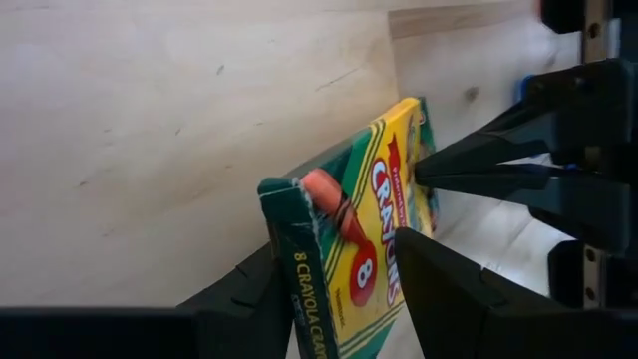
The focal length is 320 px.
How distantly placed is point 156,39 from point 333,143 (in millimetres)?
64

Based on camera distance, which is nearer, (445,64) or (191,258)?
(191,258)

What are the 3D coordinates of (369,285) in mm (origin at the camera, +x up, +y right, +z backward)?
(-33, 15, -103)

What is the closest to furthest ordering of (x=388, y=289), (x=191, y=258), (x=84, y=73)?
1. (x=84, y=73)
2. (x=191, y=258)
3. (x=388, y=289)

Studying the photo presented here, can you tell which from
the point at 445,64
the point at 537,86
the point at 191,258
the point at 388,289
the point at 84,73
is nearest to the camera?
the point at 84,73

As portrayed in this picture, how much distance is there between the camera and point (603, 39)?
0.13 m

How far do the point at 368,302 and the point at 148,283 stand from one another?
0.06m

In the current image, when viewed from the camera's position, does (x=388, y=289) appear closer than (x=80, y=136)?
No

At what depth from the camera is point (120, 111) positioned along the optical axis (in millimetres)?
75

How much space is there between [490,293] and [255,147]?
0.237 feet

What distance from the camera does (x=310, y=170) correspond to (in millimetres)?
83

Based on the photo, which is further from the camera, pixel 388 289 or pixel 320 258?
pixel 388 289

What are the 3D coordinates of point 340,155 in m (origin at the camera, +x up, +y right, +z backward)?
(0.008, 0.005, -0.092)

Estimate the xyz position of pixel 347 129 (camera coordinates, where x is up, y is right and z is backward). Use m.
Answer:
(0.020, 0.010, -0.123)

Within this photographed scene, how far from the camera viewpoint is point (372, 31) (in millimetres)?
126

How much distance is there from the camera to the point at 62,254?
2.79 inches

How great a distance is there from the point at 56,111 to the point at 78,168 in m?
0.01

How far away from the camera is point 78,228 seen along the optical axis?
2.84 inches

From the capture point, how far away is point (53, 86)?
0.07m

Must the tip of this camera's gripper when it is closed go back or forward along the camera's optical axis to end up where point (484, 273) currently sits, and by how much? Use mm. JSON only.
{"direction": "back", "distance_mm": 38}

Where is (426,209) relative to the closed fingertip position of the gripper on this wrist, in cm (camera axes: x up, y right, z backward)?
(0.6, 3.9, -4.3)

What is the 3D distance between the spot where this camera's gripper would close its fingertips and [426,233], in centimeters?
5.8

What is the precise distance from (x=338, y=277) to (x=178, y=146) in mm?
55

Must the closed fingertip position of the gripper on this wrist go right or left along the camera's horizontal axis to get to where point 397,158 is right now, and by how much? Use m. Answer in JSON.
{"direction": "right", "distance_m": 0.018}

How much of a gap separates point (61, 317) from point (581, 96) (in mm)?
160

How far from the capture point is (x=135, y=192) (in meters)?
0.08

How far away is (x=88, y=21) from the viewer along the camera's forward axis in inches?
2.72
